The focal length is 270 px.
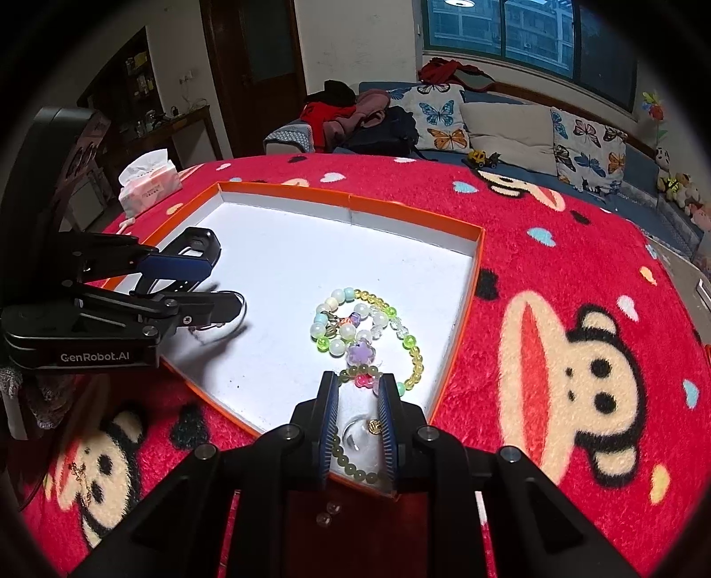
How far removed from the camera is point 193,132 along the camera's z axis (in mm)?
1947

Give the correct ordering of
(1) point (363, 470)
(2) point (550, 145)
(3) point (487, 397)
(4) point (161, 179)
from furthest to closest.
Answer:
(2) point (550, 145) → (4) point (161, 179) → (3) point (487, 397) → (1) point (363, 470)

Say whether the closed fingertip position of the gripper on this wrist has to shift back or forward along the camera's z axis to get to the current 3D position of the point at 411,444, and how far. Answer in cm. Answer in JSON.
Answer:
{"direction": "back", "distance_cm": 5.1}

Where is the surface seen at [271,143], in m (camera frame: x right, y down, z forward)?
(-0.409, -0.783, 1.094)

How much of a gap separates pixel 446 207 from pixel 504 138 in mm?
1480

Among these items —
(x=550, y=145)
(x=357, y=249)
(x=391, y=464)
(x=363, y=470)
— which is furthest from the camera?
(x=550, y=145)

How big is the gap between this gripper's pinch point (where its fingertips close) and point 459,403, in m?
0.061

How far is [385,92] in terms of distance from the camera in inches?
48.00

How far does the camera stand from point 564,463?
10.4 cm

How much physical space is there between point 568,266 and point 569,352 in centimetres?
9.7

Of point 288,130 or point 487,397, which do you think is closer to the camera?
point 487,397

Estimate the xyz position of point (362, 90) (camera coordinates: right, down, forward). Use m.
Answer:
(0.040, -1.391, 1.343)

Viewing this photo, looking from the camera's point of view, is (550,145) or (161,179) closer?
(161,179)

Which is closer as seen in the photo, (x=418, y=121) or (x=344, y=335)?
(x=344, y=335)

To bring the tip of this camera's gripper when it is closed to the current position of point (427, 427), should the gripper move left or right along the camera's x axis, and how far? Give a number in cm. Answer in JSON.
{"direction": "right", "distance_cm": 2.2}

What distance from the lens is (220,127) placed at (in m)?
1.905

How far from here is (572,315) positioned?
0.538 ft

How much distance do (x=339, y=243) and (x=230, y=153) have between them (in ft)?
8.760

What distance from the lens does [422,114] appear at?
1.248 metres

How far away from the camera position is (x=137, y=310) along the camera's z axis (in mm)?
96

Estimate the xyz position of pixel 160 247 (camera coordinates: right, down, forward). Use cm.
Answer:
(-21.6, -6.6, 24.0)

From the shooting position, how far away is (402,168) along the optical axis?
0.330m

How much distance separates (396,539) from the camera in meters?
0.097

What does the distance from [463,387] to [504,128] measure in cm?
167.6

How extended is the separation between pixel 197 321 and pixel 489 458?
0.147 meters

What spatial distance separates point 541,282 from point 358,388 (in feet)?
0.558

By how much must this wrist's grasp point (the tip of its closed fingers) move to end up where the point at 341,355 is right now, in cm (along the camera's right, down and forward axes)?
(-1.0, -0.7, 3.4)
